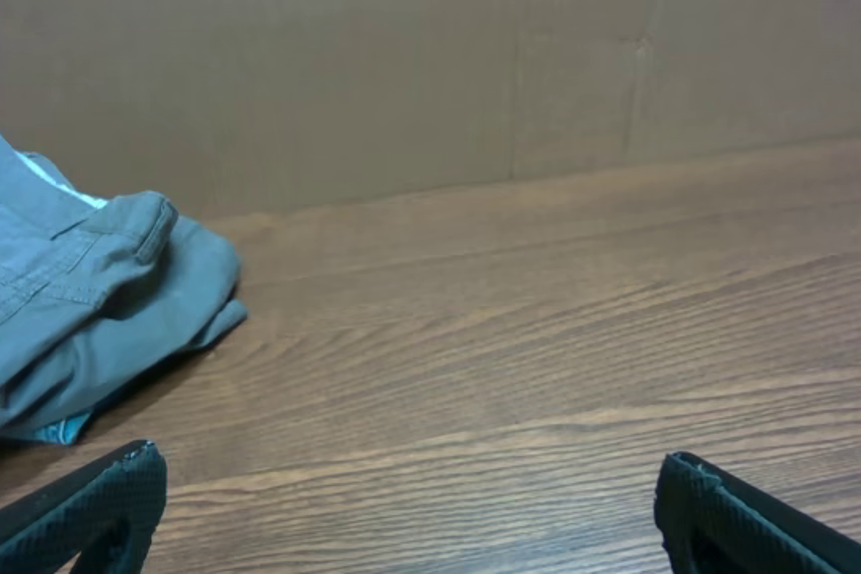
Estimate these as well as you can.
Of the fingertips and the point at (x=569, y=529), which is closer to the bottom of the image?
the point at (x=569, y=529)
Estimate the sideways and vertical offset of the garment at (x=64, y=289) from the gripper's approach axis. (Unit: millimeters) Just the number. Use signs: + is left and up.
(212, -65)
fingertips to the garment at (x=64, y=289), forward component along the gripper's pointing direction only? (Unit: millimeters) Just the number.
208
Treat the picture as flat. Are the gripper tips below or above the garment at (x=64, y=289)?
below
